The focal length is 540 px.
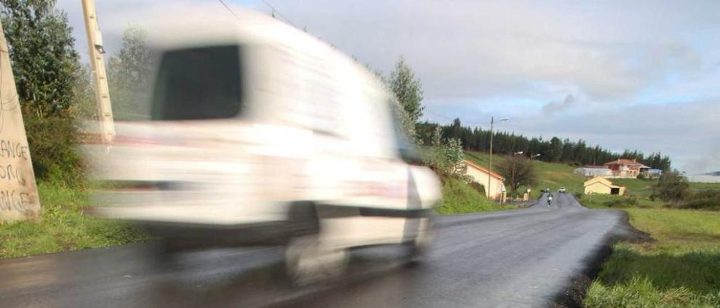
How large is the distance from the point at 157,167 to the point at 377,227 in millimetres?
2562

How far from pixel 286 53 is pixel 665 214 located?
45.7 meters

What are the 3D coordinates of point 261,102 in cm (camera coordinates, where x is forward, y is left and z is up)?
(447, 81, 42)

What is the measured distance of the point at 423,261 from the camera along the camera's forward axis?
24.6 ft

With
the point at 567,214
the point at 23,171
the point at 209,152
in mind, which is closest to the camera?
the point at 209,152

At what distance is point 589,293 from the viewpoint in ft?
18.2

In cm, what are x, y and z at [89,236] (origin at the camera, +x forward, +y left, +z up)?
(848, 423, -130)

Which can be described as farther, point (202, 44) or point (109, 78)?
point (109, 78)

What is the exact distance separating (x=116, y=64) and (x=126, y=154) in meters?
3.14

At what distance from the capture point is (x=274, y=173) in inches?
176

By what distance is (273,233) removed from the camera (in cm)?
464

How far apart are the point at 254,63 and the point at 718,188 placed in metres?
84.7

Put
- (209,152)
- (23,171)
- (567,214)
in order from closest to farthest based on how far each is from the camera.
(209,152), (23,171), (567,214)

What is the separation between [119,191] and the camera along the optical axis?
4.85 meters

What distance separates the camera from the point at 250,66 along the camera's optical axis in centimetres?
449

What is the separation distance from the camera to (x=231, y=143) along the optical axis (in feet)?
14.3

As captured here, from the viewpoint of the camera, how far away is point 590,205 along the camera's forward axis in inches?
3103

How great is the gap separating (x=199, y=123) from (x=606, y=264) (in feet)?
20.7

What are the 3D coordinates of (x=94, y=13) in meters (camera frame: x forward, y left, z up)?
(10.49, 5.14, 2.73)

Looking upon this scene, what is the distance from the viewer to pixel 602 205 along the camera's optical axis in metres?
76.8

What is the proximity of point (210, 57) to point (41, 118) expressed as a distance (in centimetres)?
1207

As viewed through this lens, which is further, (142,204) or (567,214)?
(567,214)

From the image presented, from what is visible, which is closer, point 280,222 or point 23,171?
point 280,222
